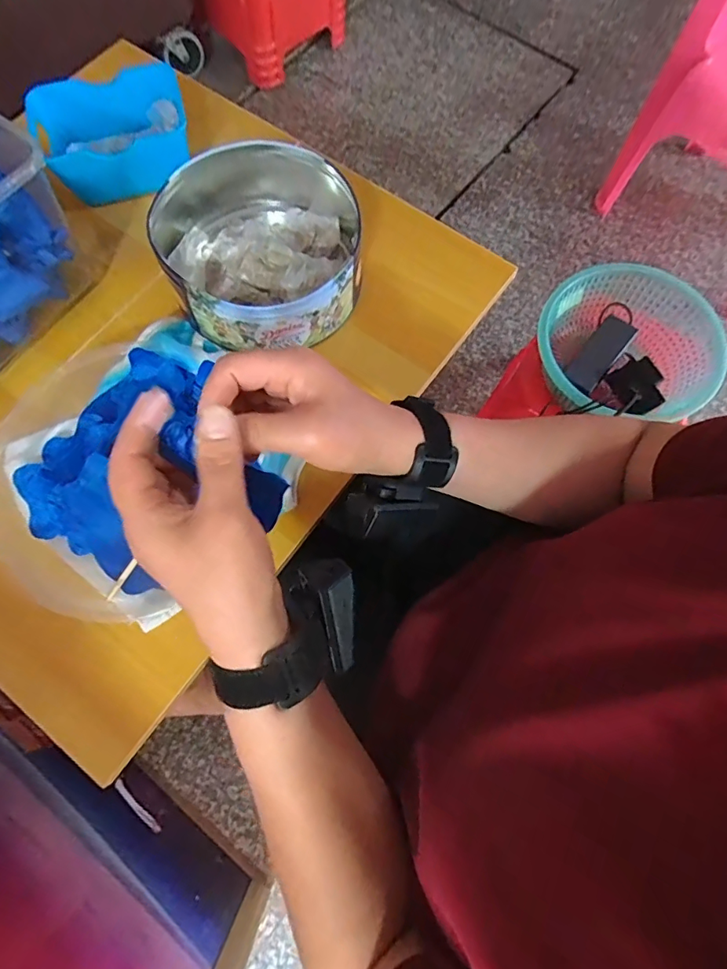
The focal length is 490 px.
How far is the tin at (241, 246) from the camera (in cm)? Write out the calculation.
Edge pixels: (147, 234), (361, 234)
True size ≈ 20.9 cm
Size in the image = 361 − 147 = 214 px
Distance = focal length × true size / size in the image = 490 × 20.9 / 214 = 47.9 cm
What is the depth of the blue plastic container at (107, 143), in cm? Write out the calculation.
Edge pixels: (29, 133), (182, 100)
True size ≈ 16.5 cm
Size in the image = √((182 − 29)² + (133 − 100)²) = 157 px
Distance = focal length × true size / size in the image = 490 × 16.5 / 157 = 51.5 cm
